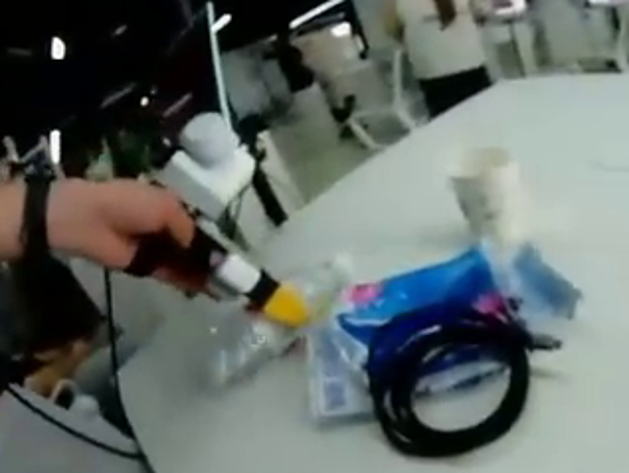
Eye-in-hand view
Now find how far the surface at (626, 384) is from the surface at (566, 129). Around 515 mm
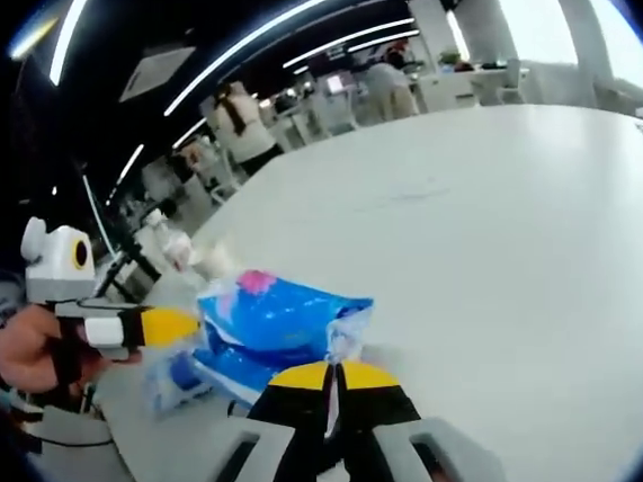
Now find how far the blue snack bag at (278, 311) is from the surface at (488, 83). Around 3503 mm
